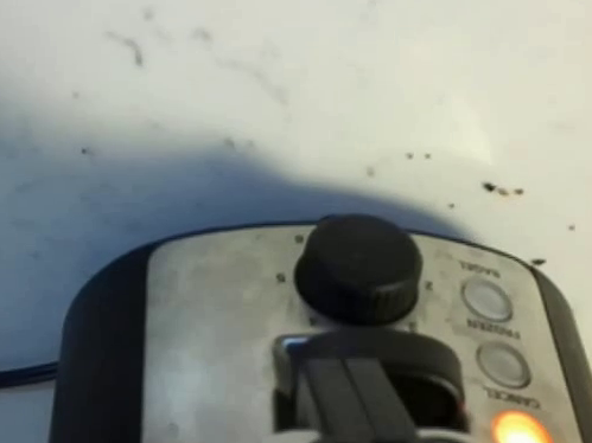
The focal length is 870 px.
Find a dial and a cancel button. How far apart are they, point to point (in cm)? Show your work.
Dial: at (360, 268), depth ≈ 19.2 cm
Cancel button: at (522, 441), depth ≈ 18.4 cm
Gap in the image plane ≈ 5.0 cm
Depth gap = 19.2 - 18.4 = 0.8 cm
Straight-line distance = √(gap in the image plane² + depth gap²) = √(5.0² + 0.8²) = 5.1 cm
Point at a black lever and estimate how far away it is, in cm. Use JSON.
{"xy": [431, 357], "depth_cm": 19.0}
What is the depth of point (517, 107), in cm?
21.5
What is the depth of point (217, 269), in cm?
21.0
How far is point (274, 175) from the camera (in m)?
0.233
